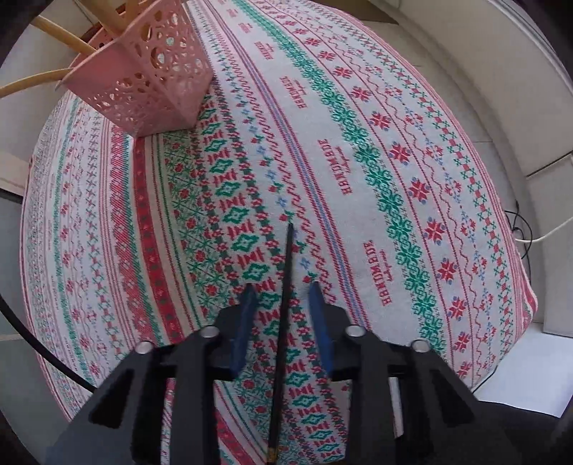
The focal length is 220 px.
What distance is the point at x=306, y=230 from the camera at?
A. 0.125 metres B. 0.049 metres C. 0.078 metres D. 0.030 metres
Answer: A
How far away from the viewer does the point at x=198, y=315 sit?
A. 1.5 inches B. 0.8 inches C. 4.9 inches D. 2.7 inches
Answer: C
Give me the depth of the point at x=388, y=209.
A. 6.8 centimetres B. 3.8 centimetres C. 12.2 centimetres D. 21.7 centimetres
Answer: C
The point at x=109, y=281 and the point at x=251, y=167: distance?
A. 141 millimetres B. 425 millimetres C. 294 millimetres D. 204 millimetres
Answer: A
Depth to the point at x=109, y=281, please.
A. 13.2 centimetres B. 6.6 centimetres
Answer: A
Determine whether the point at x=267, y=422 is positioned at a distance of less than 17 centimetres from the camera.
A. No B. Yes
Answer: B
